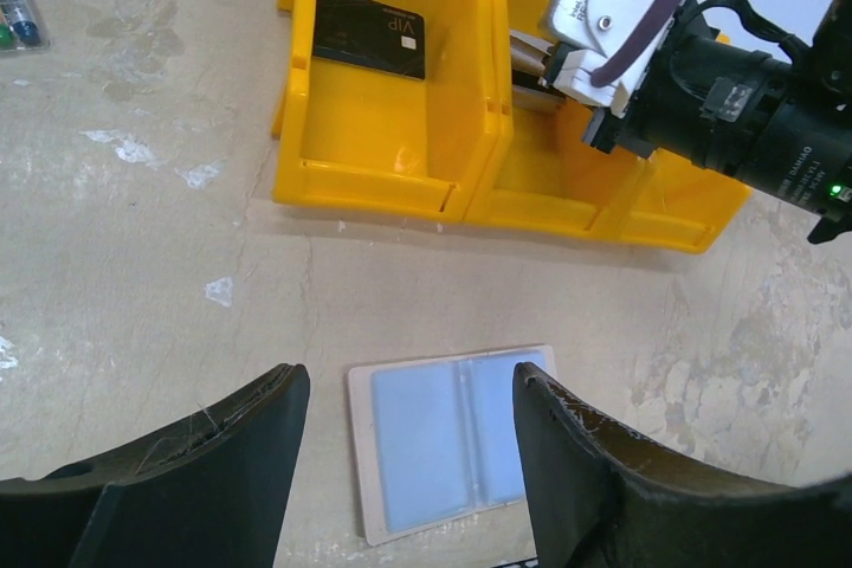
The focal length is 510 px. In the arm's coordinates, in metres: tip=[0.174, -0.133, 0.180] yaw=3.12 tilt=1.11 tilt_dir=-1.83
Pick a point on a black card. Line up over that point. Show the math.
Black card: at (369, 34)
Spot straight below the gripper: (294, 390)
Offset right in the image ≈ 0.033 m
Offset up in the image ≈ 0.246 m
Image right, in the arm's axes = (cos(yaw), sin(yaw)) = (cos(3.12), sin(3.12)) = (-1.000, 0.022)
Image up, in the arm's axes = (-sin(yaw), cos(yaw)) = (-0.022, -1.000)
Move = offset right × image right + offset up × image up = 0.033 × (-1.000, 0.022) + 0.246 × (-0.022, -1.000) = (-0.038, -0.245) m
Goal = tip + move = (0.174, -0.133) + (-0.038, -0.245) = (0.136, -0.378) m
Length of the move = √((-0.038)² + (-0.245)²) = 0.248 m
Lined up before moving (within 0.02 m)? 0.248 ≥ 0.02, so no
